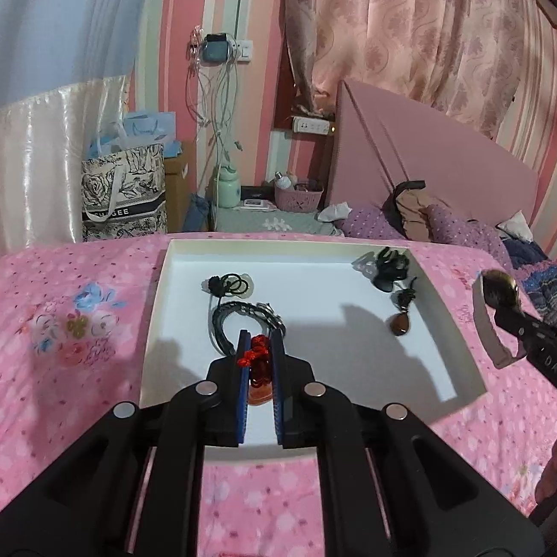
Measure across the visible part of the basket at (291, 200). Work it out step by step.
Physical span ≈ 18.9 cm
Edge pixels: (275, 197), (321, 195)
Apparent span = √((321 − 275)² + (197 − 195)²) = 46 px
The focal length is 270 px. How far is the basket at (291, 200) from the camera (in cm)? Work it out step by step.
Depth = focal length × physical span / apparent span = 270 × 18.9 / 46 = 110.9 cm
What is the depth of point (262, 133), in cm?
94.1
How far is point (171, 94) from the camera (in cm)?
78.2
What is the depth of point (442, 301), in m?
0.271
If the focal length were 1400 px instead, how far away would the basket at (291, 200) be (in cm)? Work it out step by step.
Depth = focal length × physical span / apparent span = 1400 × 18.9 / 46 = 575.2 cm
